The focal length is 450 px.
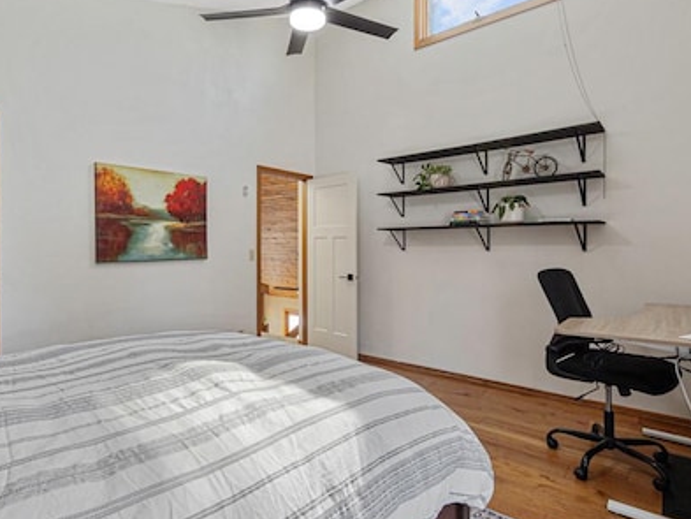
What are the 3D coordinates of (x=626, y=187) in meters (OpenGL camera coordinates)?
(1.94, 0.50, -3.31)

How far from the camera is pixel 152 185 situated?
360cm

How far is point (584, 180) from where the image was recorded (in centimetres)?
342

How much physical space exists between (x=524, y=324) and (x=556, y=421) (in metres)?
0.80

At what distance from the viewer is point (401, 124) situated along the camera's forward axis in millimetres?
4437

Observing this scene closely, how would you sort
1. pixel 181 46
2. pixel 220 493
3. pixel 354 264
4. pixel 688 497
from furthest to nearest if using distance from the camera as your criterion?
pixel 354 264 > pixel 181 46 > pixel 688 497 > pixel 220 493

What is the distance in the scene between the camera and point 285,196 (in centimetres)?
664

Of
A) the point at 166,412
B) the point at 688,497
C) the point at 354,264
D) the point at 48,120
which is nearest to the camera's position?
the point at 166,412

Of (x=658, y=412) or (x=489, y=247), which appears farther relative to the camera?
(x=489, y=247)

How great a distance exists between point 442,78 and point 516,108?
0.77 metres

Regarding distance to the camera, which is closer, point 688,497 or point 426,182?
point 688,497

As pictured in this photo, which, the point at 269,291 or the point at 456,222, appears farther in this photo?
the point at 269,291

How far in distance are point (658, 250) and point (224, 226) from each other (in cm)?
339

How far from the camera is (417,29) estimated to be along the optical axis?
14.2 ft

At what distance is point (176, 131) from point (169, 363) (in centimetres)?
273

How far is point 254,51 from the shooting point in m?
4.39

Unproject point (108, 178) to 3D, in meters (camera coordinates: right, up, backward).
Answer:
(-1.83, 0.62, -3.32)

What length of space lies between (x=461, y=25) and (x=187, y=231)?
3.00m

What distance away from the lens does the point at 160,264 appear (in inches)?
145

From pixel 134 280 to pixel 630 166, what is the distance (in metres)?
3.77

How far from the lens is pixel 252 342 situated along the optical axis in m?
1.99

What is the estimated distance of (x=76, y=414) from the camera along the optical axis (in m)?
1.13

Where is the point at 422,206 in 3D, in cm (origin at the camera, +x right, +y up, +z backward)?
(70, 49, -429)
